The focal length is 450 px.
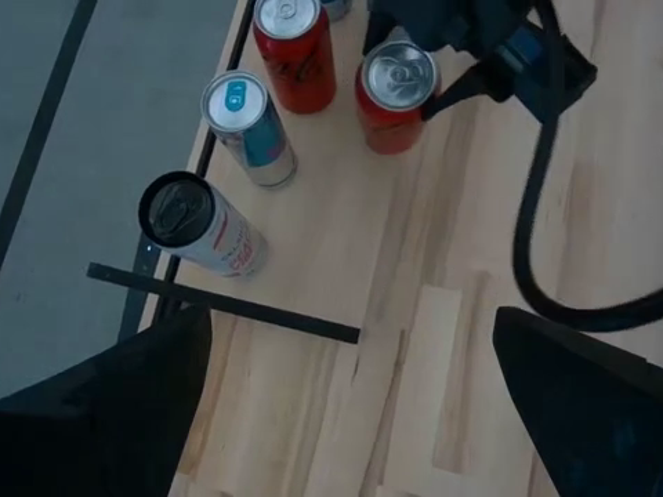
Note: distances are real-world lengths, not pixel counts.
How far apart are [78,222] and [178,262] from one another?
1.16m

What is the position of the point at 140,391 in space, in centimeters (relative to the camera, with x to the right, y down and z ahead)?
(-3.0, 2.3, 7.0)

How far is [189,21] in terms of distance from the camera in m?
1.56

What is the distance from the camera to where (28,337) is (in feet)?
4.48

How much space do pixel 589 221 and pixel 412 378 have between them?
0.25 meters

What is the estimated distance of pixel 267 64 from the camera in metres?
0.40

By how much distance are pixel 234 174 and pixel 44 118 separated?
1435mm

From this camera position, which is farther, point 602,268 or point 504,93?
point 602,268

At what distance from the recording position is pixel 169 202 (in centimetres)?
30.3

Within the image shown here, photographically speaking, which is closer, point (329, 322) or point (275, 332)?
point (329, 322)

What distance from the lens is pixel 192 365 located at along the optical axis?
9.1cm

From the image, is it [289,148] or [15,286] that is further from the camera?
[15,286]

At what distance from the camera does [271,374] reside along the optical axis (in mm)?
468

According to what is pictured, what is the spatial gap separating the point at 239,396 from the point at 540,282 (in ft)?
1.10

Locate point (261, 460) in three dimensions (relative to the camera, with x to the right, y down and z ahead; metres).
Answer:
(-0.071, 0.216, 0.451)

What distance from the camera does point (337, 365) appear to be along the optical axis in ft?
1.52

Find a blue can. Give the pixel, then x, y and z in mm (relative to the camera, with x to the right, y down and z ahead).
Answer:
(247, 124), at (-63, -93, 335)

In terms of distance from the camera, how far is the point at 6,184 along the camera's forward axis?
148.7 cm
